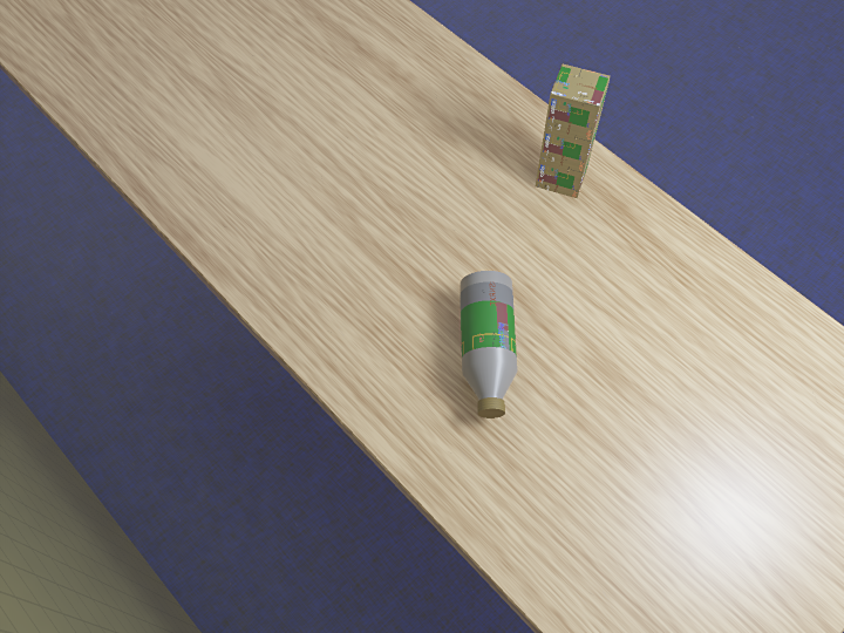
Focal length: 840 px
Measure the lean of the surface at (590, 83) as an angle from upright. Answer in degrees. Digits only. 90
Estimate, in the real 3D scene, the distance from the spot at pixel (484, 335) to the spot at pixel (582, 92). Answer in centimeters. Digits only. 29.1
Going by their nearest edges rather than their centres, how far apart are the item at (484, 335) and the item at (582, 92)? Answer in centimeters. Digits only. 16.4
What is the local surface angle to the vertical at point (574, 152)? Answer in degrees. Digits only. 0
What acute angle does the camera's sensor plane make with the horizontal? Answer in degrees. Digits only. 27
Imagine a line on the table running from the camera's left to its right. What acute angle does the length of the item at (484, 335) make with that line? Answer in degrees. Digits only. 90
